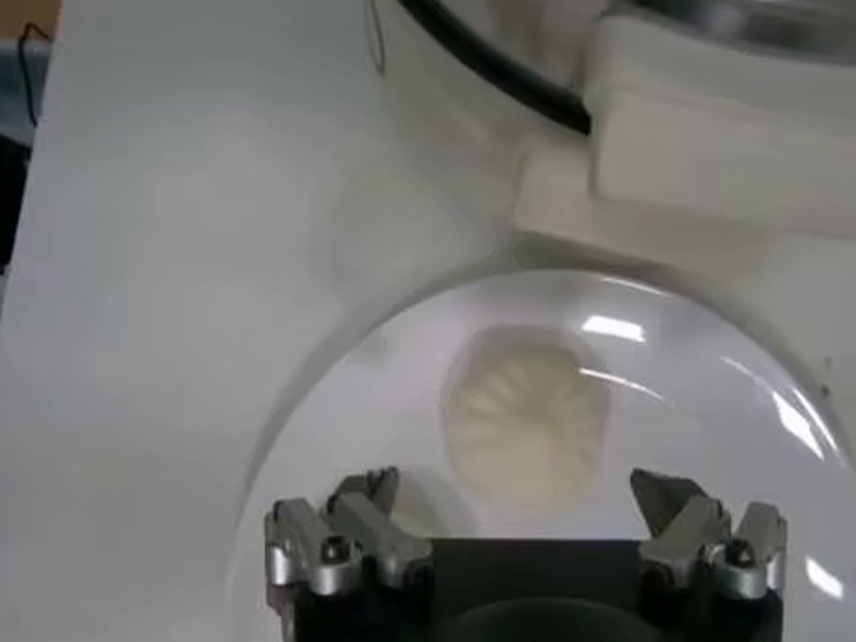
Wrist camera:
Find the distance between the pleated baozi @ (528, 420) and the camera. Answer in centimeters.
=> Roughly 32.2 centimeters.
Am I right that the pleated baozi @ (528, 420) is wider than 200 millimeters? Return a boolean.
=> False
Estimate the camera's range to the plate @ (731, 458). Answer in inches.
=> Roughly 12.7 inches.
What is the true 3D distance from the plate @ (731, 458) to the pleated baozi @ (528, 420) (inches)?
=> Roughly 4.3 inches.
